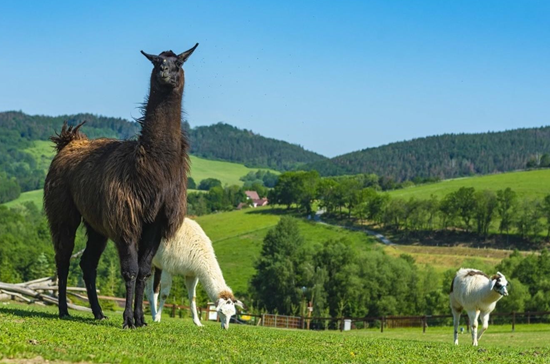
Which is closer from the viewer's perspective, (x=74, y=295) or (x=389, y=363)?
(x=389, y=363)

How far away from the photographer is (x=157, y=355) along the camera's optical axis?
8.38 meters

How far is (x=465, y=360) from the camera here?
10946 millimetres

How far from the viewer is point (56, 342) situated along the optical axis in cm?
885

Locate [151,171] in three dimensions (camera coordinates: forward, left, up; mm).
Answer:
(11587, 2113, 185)

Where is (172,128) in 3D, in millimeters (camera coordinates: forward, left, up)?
(12088, 1825, 951)

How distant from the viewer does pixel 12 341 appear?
8.46m

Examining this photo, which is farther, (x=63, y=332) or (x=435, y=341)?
(x=435, y=341)

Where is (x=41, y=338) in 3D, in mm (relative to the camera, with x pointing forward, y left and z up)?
(9021, 3100, -2087)

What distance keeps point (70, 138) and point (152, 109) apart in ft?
10.9

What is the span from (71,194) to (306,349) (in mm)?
5562

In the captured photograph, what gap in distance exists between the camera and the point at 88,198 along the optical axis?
12.3 meters

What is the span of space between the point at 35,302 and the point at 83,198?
18.0 m

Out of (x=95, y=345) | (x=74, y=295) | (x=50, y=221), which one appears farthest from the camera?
(x=74, y=295)

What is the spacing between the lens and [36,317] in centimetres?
1257

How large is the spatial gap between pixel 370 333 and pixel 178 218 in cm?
2732

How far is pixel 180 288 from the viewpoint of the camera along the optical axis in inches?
2791

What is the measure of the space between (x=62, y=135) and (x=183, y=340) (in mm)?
6039

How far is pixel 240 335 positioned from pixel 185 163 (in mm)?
3488

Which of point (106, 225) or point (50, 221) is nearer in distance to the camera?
point (106, 225)

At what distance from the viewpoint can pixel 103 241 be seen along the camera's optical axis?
1379cm

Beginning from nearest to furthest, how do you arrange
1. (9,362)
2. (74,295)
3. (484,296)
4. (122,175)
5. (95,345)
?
(9,362)
(95,345)
(122,175)
(484,296)
(74,295)

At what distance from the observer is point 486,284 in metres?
19.8
